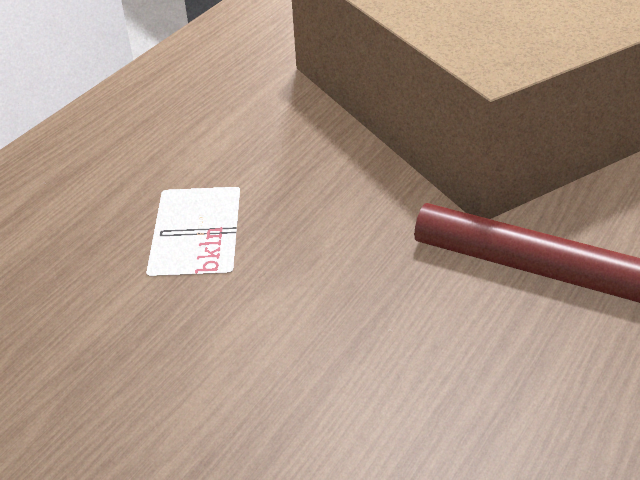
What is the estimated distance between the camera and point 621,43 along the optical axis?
0.560m

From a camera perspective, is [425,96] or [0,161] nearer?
[425,96]

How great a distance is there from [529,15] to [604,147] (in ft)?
0.333

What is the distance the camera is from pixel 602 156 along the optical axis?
0.610m

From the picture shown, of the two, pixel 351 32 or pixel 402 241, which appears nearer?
pixel 402 241

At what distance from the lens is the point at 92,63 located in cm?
211.2

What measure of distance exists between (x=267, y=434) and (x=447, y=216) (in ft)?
0.580

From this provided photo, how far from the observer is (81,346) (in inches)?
20.29

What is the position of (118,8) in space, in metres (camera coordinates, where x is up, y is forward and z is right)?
(0.547, 2.125, -0.476)

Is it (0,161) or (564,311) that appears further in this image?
(0,161)

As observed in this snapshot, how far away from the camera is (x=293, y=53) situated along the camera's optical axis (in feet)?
2.482

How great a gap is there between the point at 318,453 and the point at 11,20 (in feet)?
5.431

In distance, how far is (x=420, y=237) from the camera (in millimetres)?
556

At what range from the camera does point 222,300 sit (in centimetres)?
53.8

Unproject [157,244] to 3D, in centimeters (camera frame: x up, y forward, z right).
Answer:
(-0.3, 57.8, -10.4)

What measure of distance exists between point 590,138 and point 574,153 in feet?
0.047

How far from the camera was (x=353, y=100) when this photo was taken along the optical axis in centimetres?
66.9
